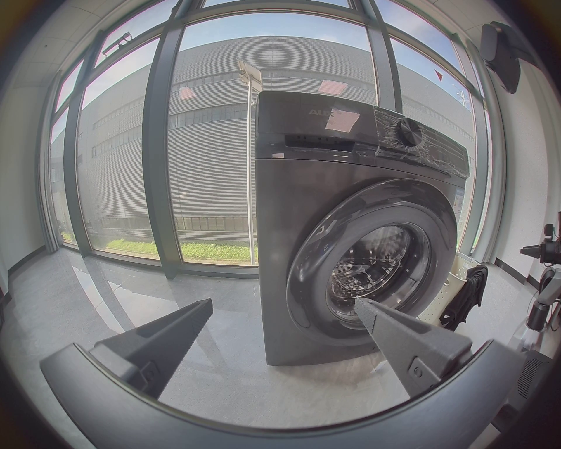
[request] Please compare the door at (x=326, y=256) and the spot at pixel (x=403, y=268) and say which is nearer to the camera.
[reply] The door at (x=326, y=256).
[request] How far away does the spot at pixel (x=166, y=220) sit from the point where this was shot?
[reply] About 0.880m.
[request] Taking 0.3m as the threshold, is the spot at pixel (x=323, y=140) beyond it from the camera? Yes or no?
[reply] No.
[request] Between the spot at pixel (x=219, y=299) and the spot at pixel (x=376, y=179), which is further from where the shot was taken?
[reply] The spot at pixel (x=219, y=299).
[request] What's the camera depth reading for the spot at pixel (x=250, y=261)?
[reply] About 1.054m.
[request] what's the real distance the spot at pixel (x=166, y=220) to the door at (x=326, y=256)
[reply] About 1.047m.
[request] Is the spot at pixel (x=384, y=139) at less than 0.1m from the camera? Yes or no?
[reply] No.
